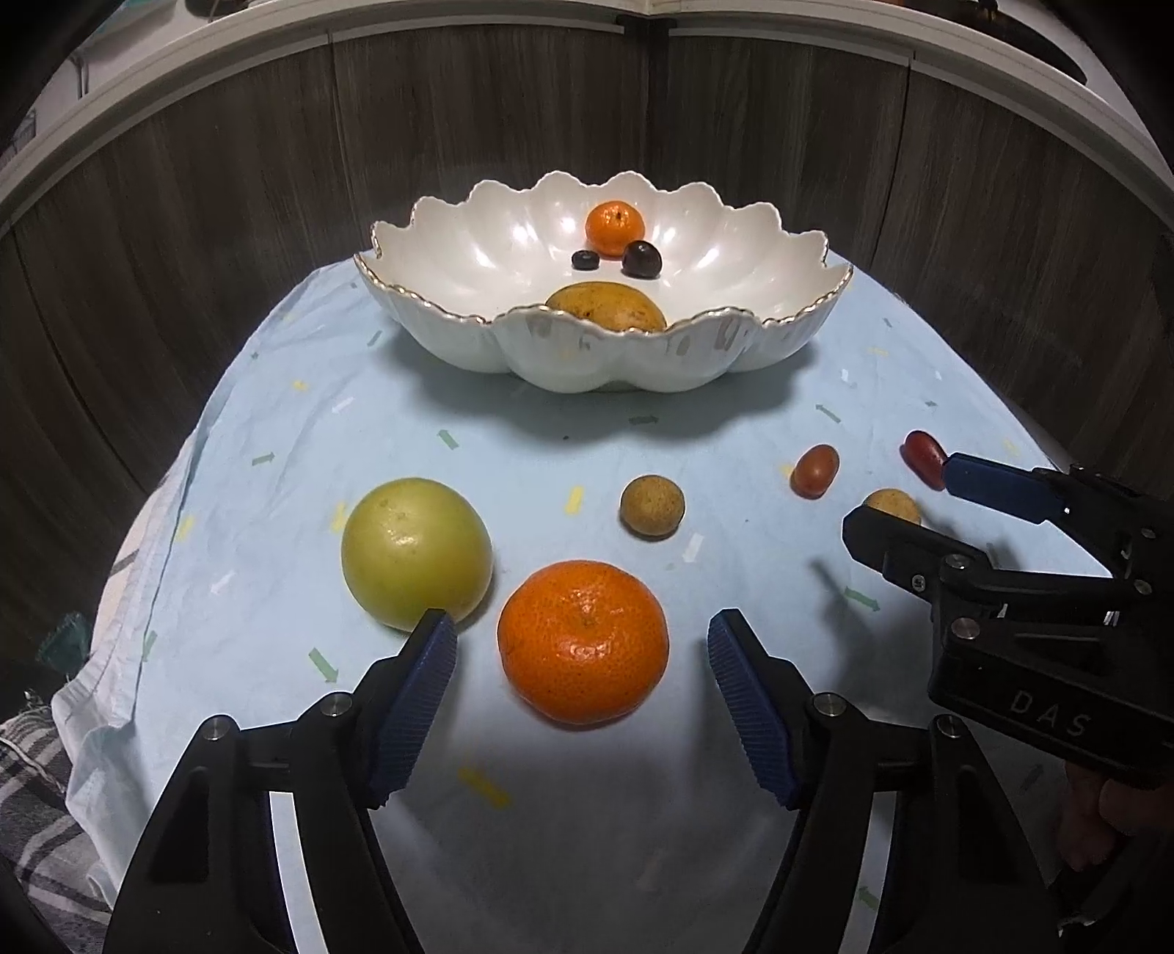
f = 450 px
Q: Hey, how wide's the smaller brown fruit @ (652, 505)? Roughly is fine. Tell me briefly.
A: Roughly 2 centimetres.
Q: which one is more distant the large orange @ (582, 649) or the smaller brown fruit @ (652, 505)
Answer in a sentence.
A: The smaller brown fruit is deeper.
Q: Of the green fruit @ (416, 561) and the white scalloped bowl @ (602, 352), which sits deeper in the scene? Answer in a sentence.
A: The farther one is the white scalloped bowl.
